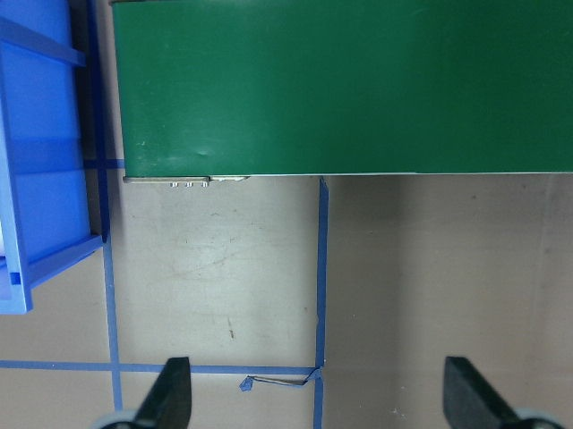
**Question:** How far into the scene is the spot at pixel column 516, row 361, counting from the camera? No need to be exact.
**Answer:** approx. 477 millimetres

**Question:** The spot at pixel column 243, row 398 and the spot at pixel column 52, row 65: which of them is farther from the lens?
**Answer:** the spot at pixel column 243, row 398

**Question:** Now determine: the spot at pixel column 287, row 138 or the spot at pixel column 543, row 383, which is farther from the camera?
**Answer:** the spot at pixel column 543, row 383

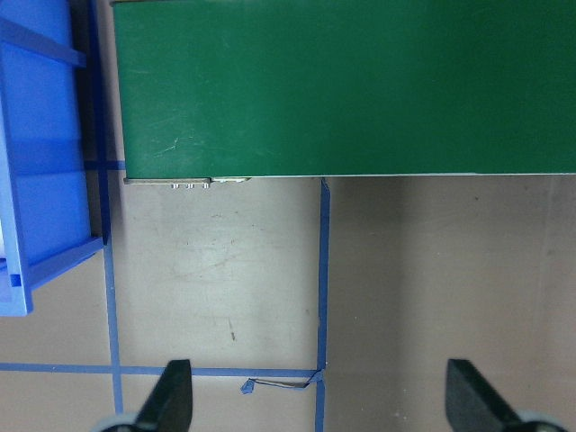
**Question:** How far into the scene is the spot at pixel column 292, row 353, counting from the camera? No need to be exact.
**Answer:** approx. 480 millimetres

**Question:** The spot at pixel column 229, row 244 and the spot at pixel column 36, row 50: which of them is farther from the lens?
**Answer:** the spot at pixel column 229, row 244

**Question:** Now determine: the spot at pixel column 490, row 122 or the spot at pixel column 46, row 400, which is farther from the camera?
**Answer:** the spot at pixel column 46, row 400

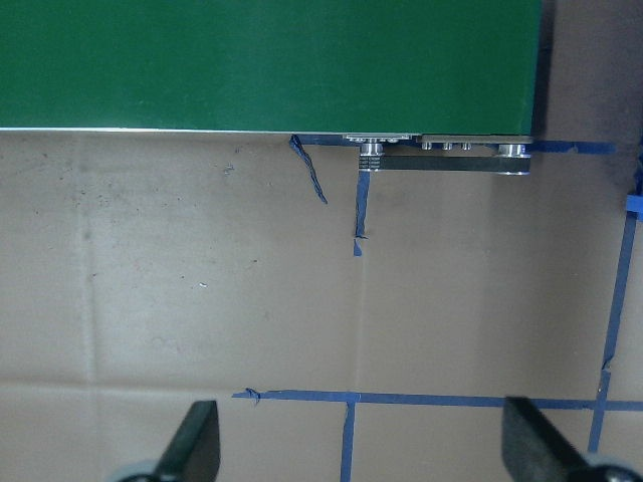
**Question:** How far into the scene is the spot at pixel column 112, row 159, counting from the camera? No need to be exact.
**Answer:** approx. 407 millimetres

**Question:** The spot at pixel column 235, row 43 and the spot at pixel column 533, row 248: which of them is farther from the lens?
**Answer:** the spot at pixel column 533, row 248

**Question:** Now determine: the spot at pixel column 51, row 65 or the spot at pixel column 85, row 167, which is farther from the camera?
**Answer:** the spot at pixel column 85, row 167

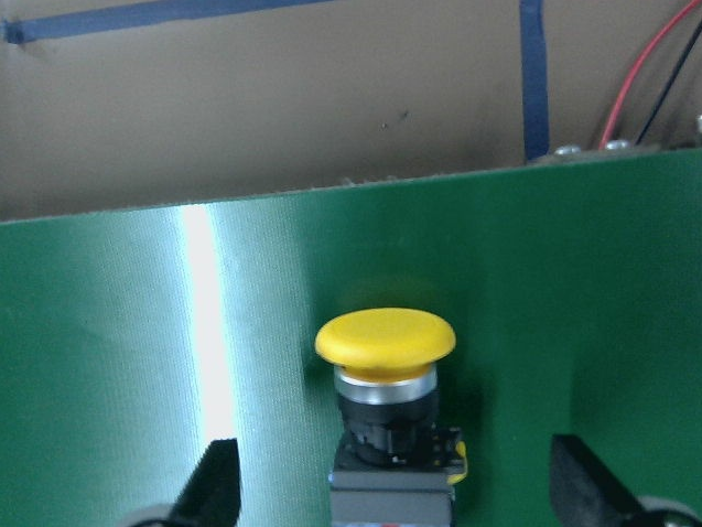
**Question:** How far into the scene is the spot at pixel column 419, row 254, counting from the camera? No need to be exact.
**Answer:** approx. 162 millimetres

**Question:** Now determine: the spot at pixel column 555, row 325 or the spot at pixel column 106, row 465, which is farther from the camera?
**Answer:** the spot at pixel column 106, row 465

